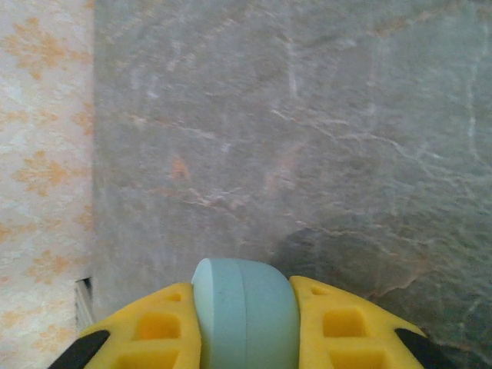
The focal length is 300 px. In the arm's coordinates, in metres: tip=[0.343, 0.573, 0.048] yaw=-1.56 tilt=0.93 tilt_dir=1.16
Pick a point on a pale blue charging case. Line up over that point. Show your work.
Pale blue charging case: pixel (244, 307)
Going straight down, the gripper lands at: (295, 276)
Error right in the image ≈ 0.018 m, ignoring height (the point only appears left of the landing spot because of the viewpoint)
Error up in the image ≈ 0.010 m, ignoring height (the point only appears below the landing spot because of the viewpoint)
Image right, in the arm's axes = (cos(yaw), sin(yaw)) = (cos(-1.56), sin(-1.56)) = (0.011, -1.000)
Image up, in the arm's axes = (-sin(yaw), cos(yaw)) = (1.000, 0.011)
Move = error right × image right + error up × image up = 0.018 × (0.011, -1.000) + 0.010 × (1.000, 0.011) = (0.010, -0.018) m
Target = tip + move = (0.343, 0.573) + (0.010, -0.018) = (0.353, 0.555) m
Length of the move = √(0.010² + (-0.018)²) = 0.021 m
Lined up before moving (within 0.02 m)? 0.021 ≥ 0.02, so no
